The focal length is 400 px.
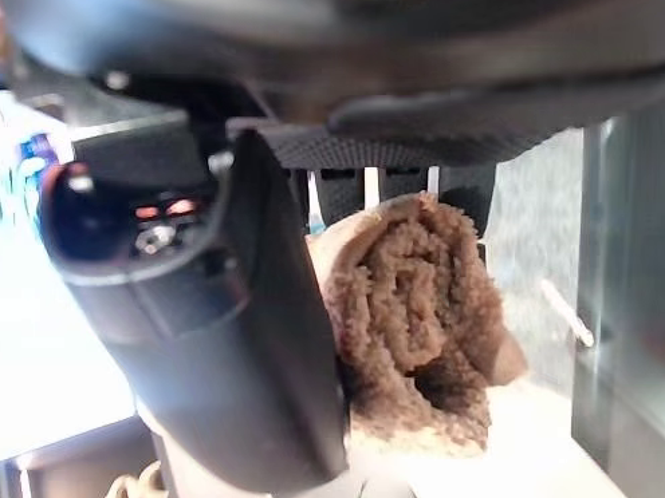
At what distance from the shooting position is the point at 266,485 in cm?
9.2

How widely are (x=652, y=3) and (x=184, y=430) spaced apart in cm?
9.6

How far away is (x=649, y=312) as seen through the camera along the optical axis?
28.1 centimetres

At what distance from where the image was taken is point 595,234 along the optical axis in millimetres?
309

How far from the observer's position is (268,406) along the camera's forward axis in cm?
7.6

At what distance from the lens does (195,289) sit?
60mm

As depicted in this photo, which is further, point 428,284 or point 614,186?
point 614,186

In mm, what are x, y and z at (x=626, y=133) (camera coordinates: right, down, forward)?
(205, -81, 275)

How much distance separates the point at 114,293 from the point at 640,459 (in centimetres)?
40.4

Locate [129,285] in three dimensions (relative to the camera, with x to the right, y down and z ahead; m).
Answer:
(-0.028, 0.005, 0.058)

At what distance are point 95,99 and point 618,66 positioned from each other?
0.218 feet

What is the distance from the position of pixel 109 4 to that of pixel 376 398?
84 millimetres

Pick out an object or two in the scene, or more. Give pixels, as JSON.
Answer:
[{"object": "bunched cloth", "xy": [408, 313]}]

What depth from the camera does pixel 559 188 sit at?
0.332 m

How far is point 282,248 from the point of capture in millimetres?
69

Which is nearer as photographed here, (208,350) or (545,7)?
(545,7)

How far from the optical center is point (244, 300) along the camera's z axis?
0.207ft
